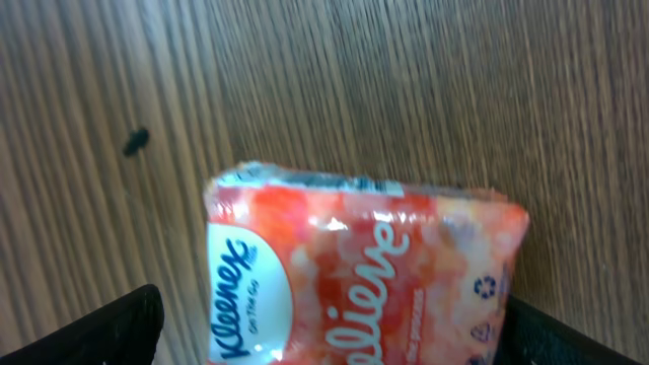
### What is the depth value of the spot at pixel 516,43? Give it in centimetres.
Estimated at 8.5 centimetres.

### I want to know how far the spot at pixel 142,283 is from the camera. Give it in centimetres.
I'd say 12.2 centimetres.

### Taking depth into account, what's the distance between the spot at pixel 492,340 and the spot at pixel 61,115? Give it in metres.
My estimate is 0.150 metres.

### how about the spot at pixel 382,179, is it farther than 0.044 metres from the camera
yes

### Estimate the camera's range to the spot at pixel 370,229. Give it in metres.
Depth: 0.068 metres.

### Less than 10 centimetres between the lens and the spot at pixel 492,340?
yes

